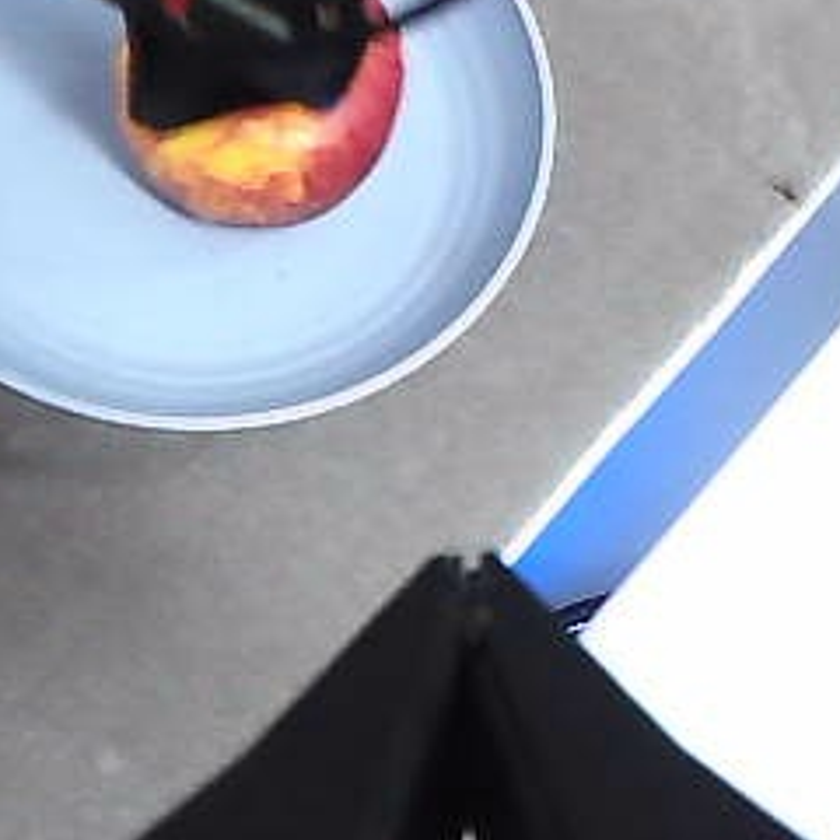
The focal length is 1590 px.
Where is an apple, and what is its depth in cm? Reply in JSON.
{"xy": [278, 162], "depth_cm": 41.3}
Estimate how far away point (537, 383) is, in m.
0.45
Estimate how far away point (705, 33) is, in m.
0.50
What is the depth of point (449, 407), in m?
0.44
